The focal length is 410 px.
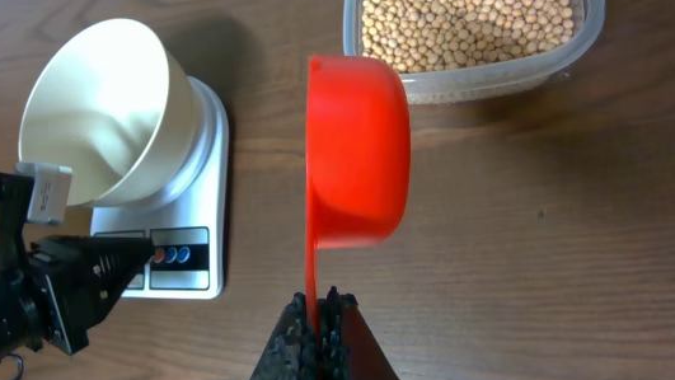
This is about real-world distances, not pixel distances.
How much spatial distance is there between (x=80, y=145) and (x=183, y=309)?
0.187 meters

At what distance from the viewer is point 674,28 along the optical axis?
29.9 centimetres

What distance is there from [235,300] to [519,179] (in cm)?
24.7

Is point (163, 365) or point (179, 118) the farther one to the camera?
point (163, 365)

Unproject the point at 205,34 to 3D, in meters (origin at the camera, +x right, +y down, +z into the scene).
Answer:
(-0.145, -0.170, 0.440)

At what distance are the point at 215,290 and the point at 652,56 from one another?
0.371 m

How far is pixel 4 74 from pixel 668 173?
2.483 ft

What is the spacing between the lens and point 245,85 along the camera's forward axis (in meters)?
0.405

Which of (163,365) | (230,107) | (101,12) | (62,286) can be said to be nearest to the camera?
(62,286)

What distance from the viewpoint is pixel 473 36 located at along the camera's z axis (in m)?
0.286

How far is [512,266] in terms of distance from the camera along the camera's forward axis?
294 mm

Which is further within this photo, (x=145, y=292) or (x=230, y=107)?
(x=230, y=107)

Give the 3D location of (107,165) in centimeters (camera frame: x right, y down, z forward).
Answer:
(-22.3, -2.3, 38.3)

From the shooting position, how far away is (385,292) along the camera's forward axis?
0.316 m

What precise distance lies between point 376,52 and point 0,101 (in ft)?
1.824

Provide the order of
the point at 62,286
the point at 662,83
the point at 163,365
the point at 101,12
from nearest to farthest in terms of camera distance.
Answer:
1. the point at 62,286
2. the point at 662,83
3. the point at 163,365
4. the point at 101,12

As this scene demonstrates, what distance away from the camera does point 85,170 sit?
371 mm

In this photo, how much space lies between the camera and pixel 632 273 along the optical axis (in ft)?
0.891

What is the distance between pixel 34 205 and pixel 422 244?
272mm

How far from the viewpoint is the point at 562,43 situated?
0.866ft

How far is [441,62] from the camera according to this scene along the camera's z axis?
0.285 m

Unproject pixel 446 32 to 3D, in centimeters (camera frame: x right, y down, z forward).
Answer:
(7.6, -11.0, 29.2)
